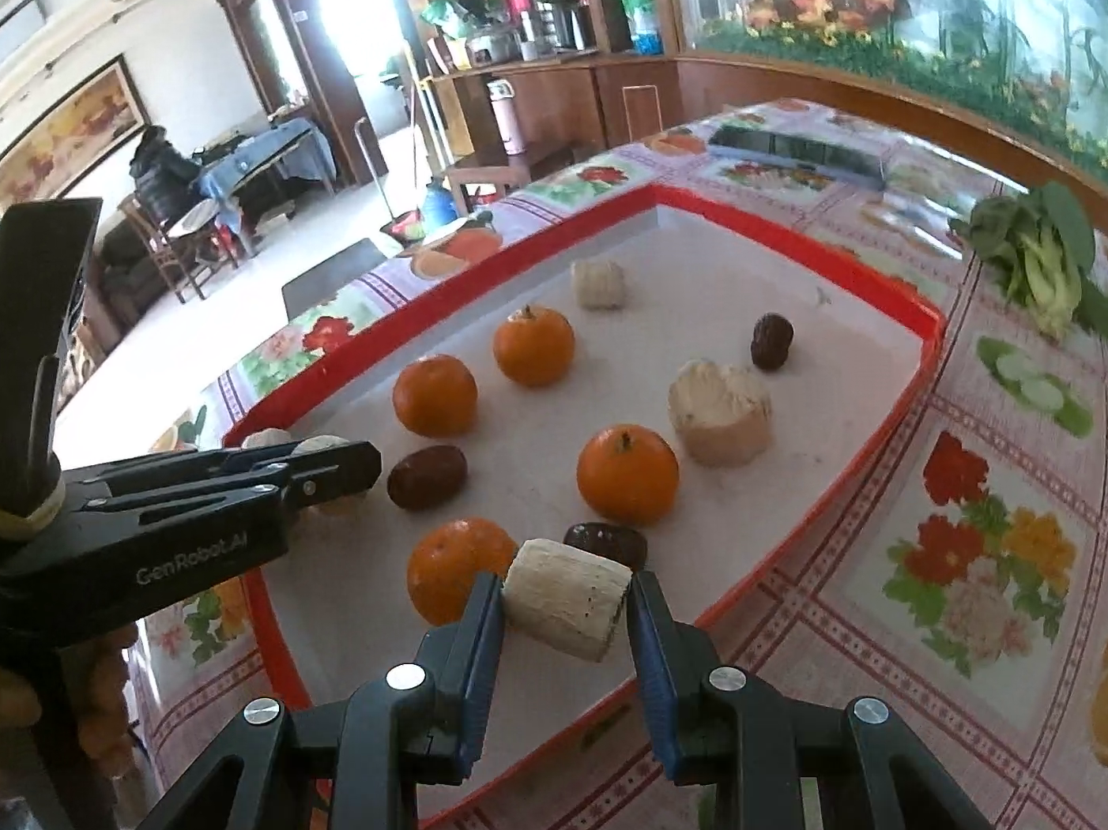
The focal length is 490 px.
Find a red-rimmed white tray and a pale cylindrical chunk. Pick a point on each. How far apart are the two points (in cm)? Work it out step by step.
Red-rimmed white tray: pixel (864, 275), depth ≈ 18.8 cm
Pale cylindrical chunk: pixel (567, 607), depth ≈ 10.5 cm
Difference across the image ≈ 19.0 cm
Depth difference = 18.8 - 10.5 = 8.3 cm
Distance = sqrt(difference across the image^2 + depth difference^2) = sqrt(19.0^2 + 8.3^2) = 20.7 cm
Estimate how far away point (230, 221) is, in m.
2.459
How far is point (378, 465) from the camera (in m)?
0.178
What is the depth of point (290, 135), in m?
2.480
